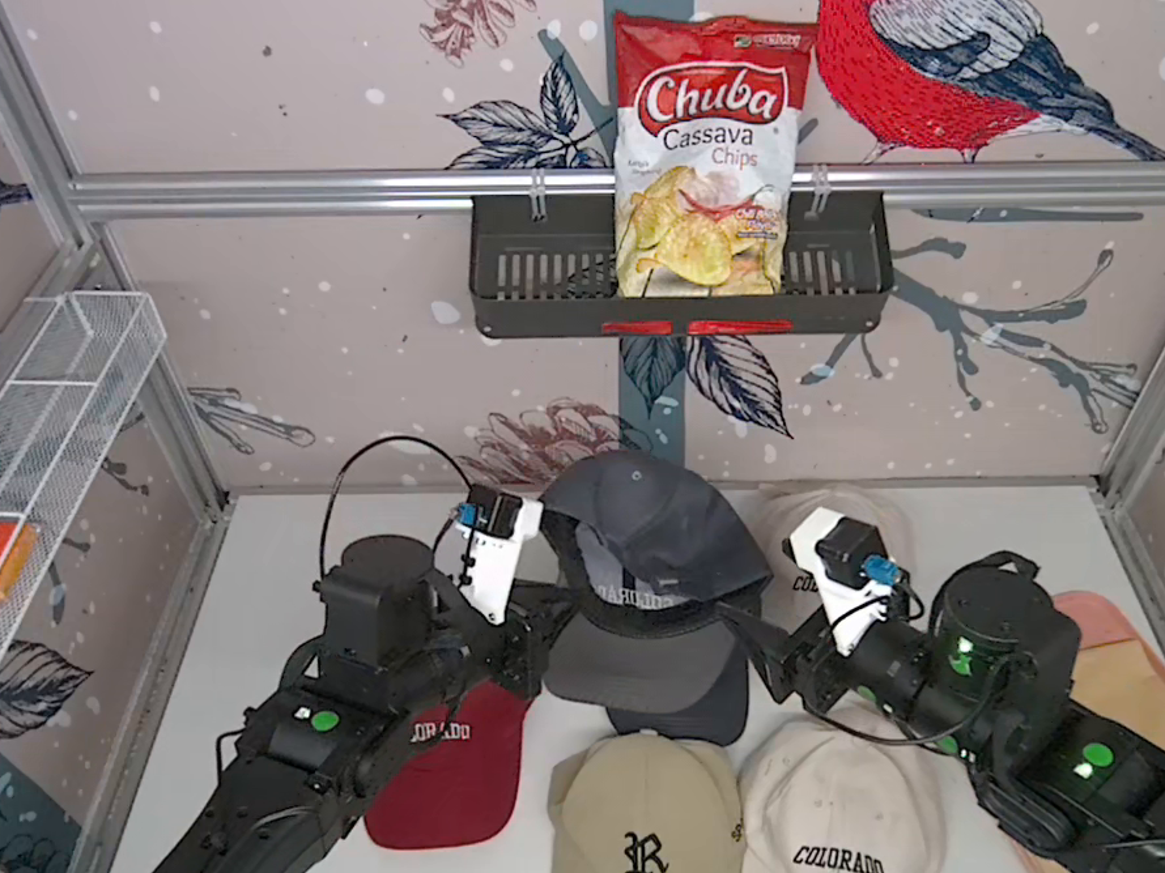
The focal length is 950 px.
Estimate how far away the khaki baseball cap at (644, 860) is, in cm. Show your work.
True size ≈ 17.8 cm
Opposite edges: (549, 860), (740, 860)
Size in the image = 740 - 549 = 191 px
Distance from the camera = focal length · true size / size in the image = 950 · 17.8 / 191 = 88.5 cm
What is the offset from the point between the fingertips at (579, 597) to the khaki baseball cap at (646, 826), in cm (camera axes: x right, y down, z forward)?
5.7, 21.2, 10.7
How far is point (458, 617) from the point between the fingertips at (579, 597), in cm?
12.2
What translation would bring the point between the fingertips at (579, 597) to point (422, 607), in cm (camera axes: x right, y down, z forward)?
-9.1, 0.0, -16.6
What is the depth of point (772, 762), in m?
0.91
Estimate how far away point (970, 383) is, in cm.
119.7
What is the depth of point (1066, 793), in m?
0.51
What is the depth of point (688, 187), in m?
0.87
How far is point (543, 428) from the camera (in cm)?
122.8
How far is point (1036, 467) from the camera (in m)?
1.26
